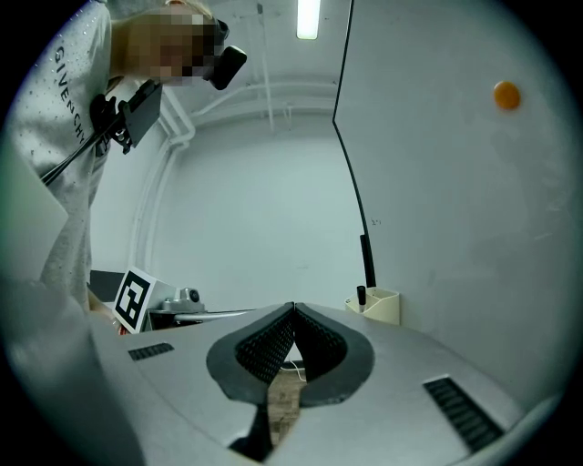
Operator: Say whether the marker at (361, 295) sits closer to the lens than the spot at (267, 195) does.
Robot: yes
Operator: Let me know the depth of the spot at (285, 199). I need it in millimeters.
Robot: 1509
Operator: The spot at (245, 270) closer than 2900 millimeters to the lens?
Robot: yes
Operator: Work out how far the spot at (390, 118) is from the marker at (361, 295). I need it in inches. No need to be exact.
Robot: 16
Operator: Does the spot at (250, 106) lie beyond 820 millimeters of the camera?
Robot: yes
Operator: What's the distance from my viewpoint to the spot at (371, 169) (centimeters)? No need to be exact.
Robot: 36
